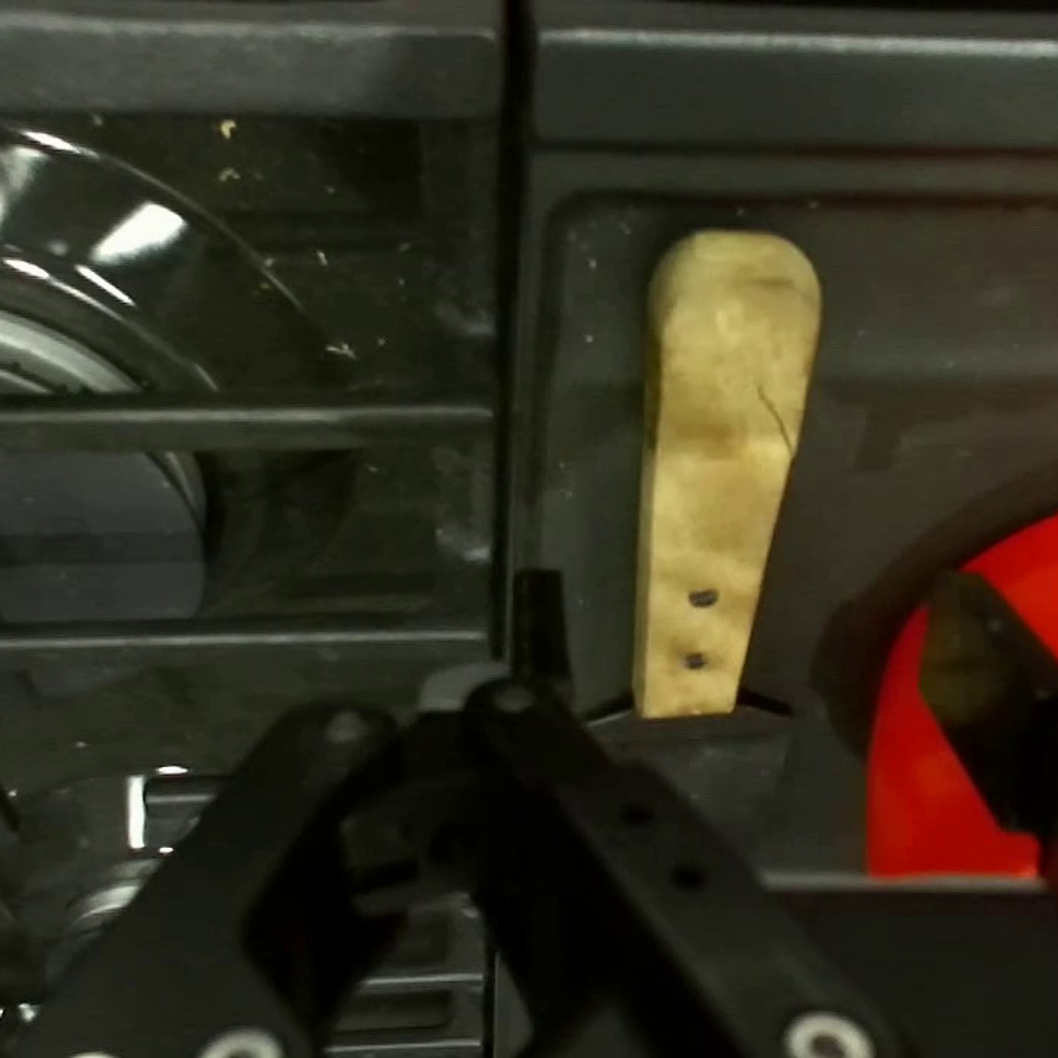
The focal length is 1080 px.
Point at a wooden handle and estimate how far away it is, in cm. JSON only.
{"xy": [732, 281], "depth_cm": 17.1}
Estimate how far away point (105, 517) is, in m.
0.22
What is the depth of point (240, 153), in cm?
16.8
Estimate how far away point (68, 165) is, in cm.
16.8
